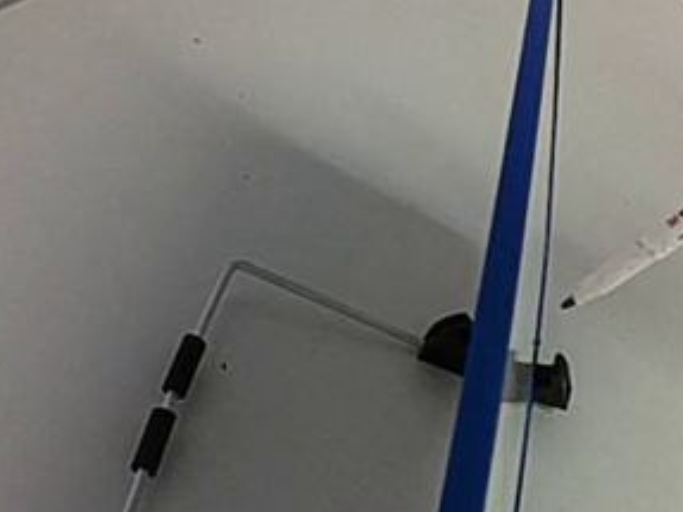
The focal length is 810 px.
| depth to point x=72, y=329 | 34.2 cm |
| depth to point x=548, y=479 | 35.2 cm |
| depth to point x=677, y=472 | 37.1 cm |
| depth to point x=572, y=77 | 56.3 cm |
| depth to point x=434, y=434 | 35.3 cm |
| depth to point x=241, y=44 | 49.1 cm |
| est. distance point x=560, y=113 to point x=677, y=472 | 26.0 cm |
